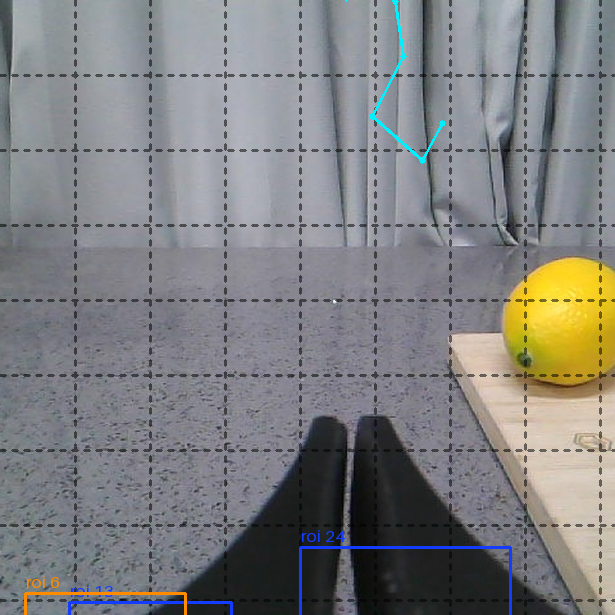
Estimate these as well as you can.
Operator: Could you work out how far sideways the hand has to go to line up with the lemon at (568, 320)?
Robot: right 12 cm
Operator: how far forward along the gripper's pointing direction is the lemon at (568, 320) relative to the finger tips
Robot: 20 cm
